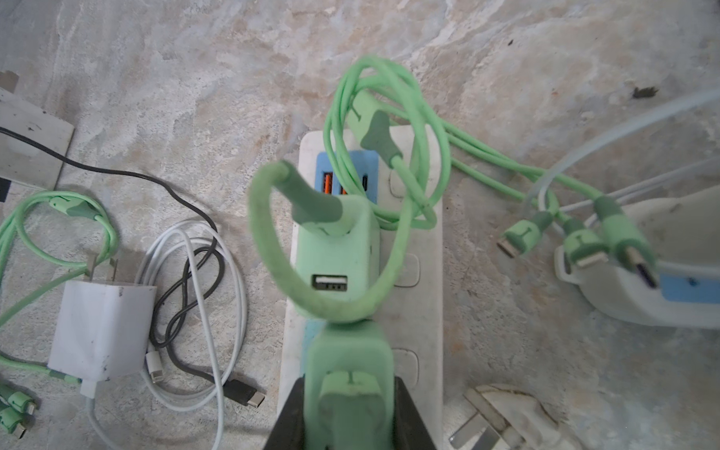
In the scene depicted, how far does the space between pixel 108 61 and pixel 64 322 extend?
21.2 cm

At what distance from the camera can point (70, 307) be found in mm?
151

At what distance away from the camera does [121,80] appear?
22.7 cm

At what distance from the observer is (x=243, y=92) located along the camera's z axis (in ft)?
0.670

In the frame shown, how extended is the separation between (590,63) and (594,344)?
151 millimetres

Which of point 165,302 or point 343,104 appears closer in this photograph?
point 343,104

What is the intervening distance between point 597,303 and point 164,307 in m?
0.257

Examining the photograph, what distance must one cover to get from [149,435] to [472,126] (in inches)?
10.88

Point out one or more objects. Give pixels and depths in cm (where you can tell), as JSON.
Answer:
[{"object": "white power strip", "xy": [420, 274], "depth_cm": 12.5}, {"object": "green charger plug", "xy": [346, 352]}]

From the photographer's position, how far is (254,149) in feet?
0.628

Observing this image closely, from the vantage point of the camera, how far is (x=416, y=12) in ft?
0.643

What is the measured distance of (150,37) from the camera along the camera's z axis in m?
0.233

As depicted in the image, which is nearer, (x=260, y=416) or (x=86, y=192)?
(x=260, y=416)

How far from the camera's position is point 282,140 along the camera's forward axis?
190 mm

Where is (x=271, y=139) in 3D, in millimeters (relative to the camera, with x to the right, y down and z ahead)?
(-64, -56, 191)

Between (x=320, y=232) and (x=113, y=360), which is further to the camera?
(x=113, y=360)

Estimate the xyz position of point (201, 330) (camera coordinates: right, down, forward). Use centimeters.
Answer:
(-10.6, 6.6, 16.7)

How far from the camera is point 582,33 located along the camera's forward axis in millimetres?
174
